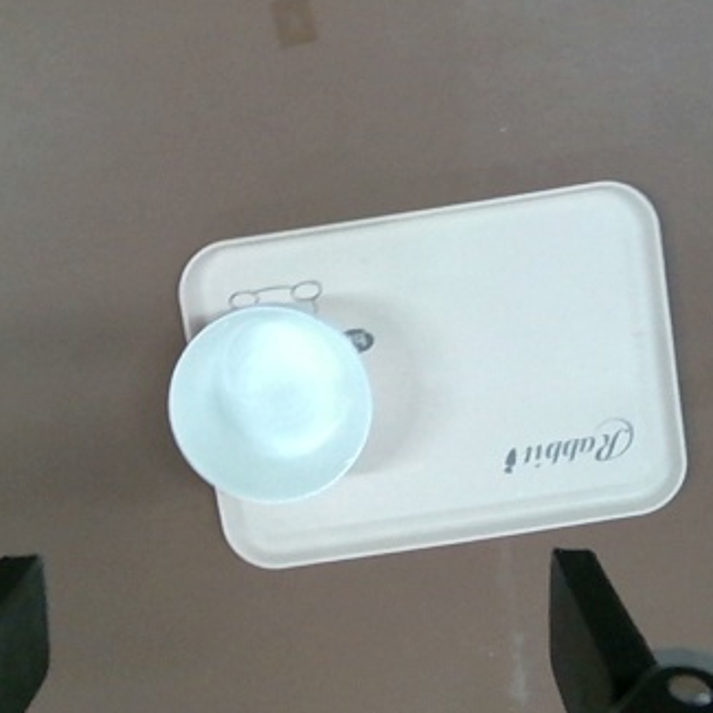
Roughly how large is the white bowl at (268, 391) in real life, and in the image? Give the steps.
Actual size ≈ 12.0 cm
Edges: (170, 404), (371, 404)
Apparent size = 371 - 170 = 201 px
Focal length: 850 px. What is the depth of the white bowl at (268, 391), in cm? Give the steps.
Depth = focal length * actual size / apparent size = 850 * 12.0 / 201 = 50.7 cm
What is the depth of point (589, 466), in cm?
55.6
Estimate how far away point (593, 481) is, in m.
0.557
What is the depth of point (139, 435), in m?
0.560
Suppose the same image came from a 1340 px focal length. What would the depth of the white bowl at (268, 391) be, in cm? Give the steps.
Depth = focal length * actual size / apparent size = 1340 * 12.0 / 201 = 80.0 cm
